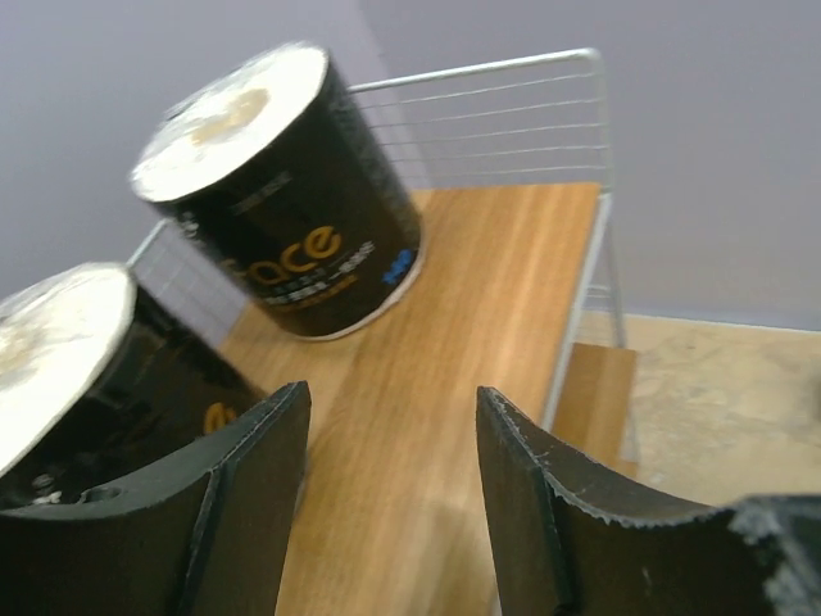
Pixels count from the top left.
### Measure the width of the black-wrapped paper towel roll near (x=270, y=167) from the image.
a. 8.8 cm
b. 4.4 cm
a

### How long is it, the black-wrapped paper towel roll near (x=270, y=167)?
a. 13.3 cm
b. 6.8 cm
a

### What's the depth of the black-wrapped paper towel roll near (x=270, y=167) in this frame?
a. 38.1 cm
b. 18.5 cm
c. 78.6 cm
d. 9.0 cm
b

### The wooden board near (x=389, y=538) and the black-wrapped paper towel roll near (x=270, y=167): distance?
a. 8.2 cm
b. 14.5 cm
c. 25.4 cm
b

